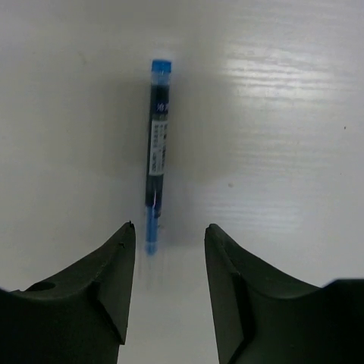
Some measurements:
Question: Of point (198, 214) and point (349, 77), is the latter farther from the camera?
[A] No [B] Yes
Answer: [A]

Question: Can you tell if the blue pen at (157, 144) is more than 8 cm away from the camera?
[A] No [B] Yes
Answer: [B]

Question: How far does the white table at (306, 151) lie from the point of view of this shot?
[A] 16.6 cm [B] 7.8 cm
Answer: [A]

Question: Tell me if point (261, 302) is nearer to the camera than 3 cm.
[A] Yes [B] No
Answer: [B]

